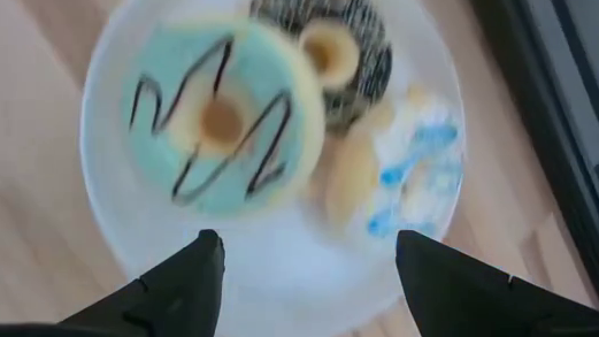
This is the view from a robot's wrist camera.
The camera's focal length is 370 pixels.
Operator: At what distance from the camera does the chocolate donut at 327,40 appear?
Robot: 175 mm
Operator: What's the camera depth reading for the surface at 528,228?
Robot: 269 mm
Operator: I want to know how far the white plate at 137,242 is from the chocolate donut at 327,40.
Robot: 122 mm
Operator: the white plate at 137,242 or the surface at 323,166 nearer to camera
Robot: The white plate at 137,242
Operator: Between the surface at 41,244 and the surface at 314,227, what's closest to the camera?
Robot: The surface at 41,244
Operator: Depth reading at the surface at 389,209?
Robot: 164 mm
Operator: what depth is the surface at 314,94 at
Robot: 136 mm
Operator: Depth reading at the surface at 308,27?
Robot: 170 mm
